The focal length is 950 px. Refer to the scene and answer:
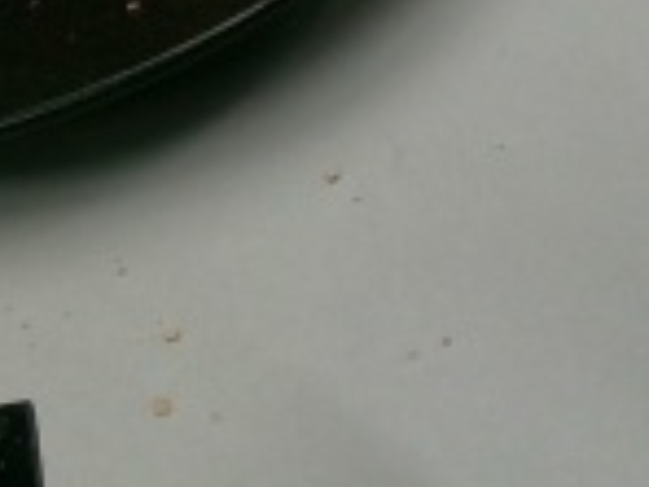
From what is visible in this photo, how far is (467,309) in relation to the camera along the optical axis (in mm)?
145

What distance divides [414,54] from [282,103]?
0.027m

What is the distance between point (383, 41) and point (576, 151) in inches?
1.94

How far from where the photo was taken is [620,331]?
0.136 metres

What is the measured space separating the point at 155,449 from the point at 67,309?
35 mm

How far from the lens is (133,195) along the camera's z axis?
18.0cm

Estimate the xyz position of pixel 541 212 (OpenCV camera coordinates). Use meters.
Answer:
(0.035, -0.005, 0.153)

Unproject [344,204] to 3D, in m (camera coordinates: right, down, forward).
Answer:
(0.004, -0.006, 0.166)

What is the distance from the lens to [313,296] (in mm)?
155

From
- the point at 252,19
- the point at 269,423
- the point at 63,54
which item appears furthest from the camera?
the point at 63,54

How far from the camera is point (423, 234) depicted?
0.516 feet

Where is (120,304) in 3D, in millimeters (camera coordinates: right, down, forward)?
(-34, 11, 165)

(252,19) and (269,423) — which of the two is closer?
(269,423)

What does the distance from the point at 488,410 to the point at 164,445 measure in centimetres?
4.9

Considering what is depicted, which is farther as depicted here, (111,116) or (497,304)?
(111,116)

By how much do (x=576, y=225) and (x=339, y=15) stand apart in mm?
75

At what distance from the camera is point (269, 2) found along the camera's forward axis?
0.166 meters

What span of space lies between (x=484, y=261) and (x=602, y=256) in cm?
1.9

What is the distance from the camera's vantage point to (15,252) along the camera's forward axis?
0.587 feet

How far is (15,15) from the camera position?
0.209 meters

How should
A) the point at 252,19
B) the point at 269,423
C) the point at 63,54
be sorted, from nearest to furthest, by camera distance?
the point at 269,423 < the point at 252,19 < the point at 63,54

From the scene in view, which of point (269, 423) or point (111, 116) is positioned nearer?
point (269, 423)

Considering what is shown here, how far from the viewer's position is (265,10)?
0.545ft
